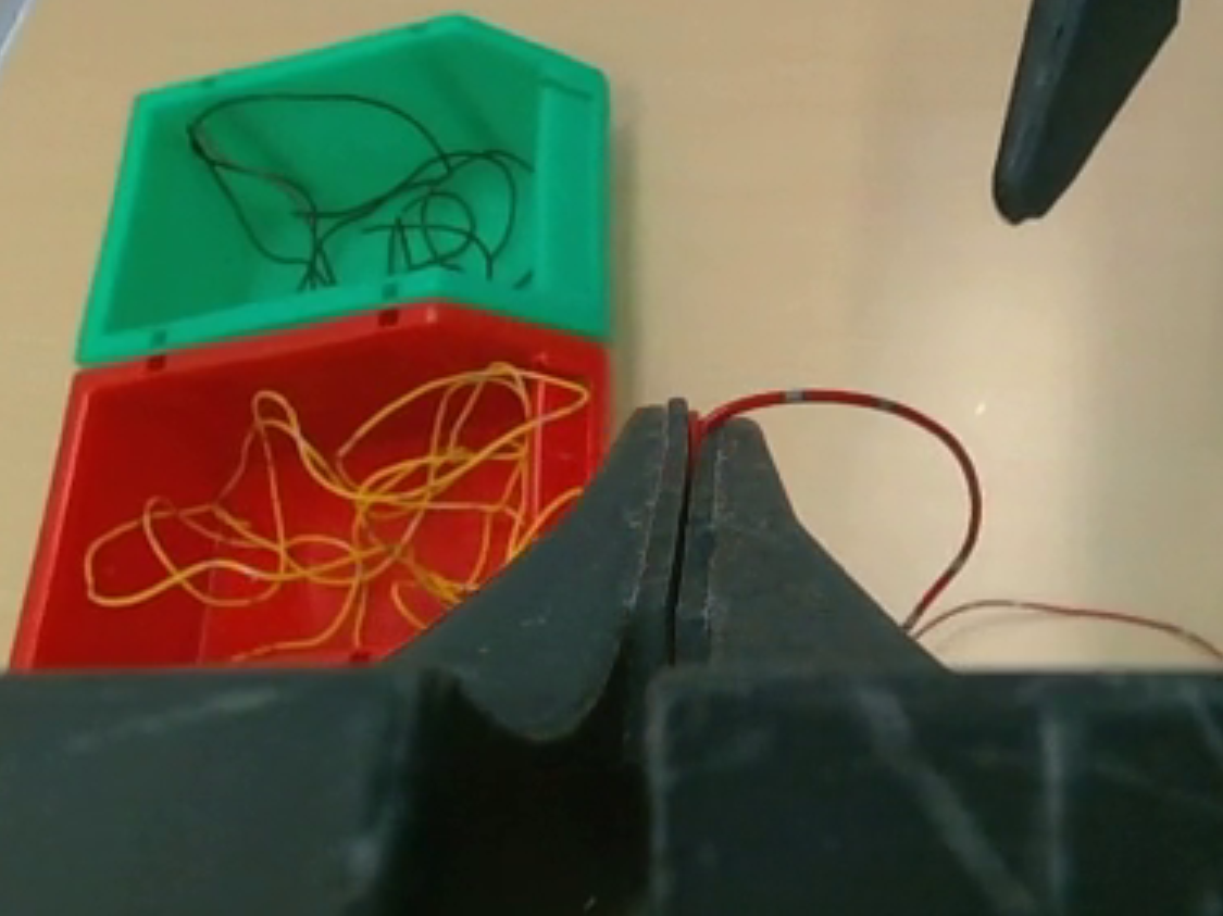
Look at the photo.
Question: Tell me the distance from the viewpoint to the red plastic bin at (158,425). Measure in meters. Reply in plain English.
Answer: Measured from the camera, the red plastic bin at (158,425) is 0.449 m away.

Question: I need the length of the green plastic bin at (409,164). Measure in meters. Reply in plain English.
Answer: A ruler laid along the green plastic bin at (409,164) would read about 0.182 m.

